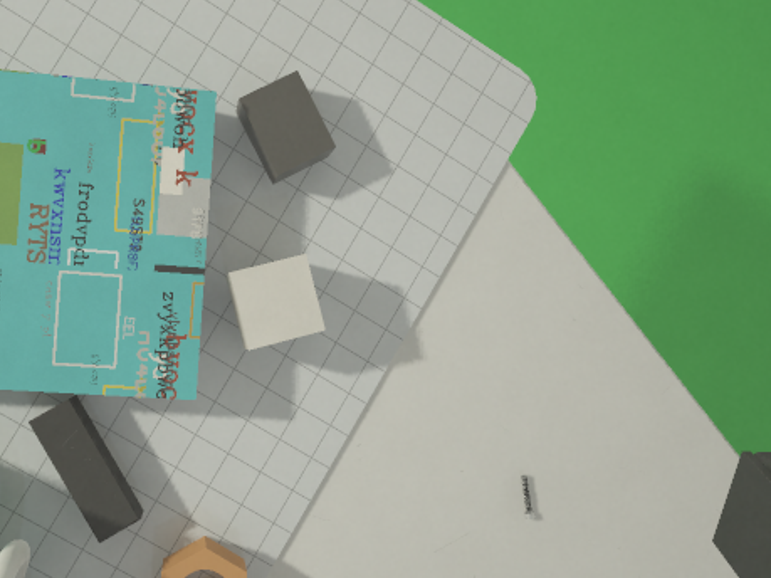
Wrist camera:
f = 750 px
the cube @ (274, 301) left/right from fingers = 1.5 centimetres left.
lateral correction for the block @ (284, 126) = Left.
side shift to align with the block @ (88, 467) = 9.8 centimetres left.
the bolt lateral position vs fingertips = 11.1 centimetres right.
